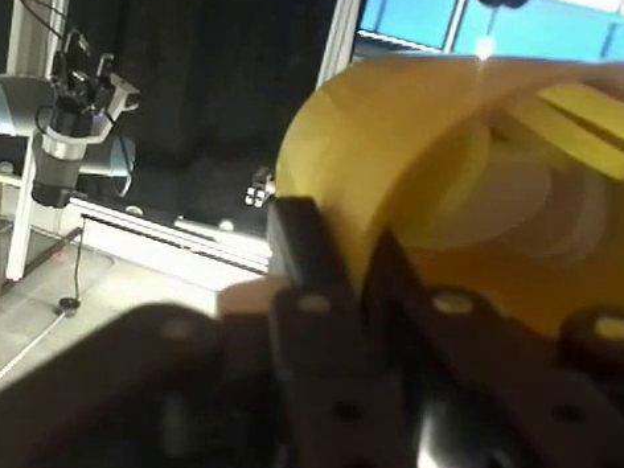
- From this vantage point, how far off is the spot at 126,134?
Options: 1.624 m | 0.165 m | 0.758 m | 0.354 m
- 1.624 m
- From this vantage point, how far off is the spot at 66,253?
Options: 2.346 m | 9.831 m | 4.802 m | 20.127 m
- 4.802 m
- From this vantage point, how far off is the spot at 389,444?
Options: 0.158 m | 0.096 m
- 0.096 m
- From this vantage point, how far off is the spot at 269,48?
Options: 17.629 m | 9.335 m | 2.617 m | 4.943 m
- 2.617 m
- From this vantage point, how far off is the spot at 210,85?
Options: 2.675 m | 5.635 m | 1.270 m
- 2.675 m
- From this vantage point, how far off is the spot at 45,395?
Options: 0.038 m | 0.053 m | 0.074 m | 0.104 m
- 0.104 m
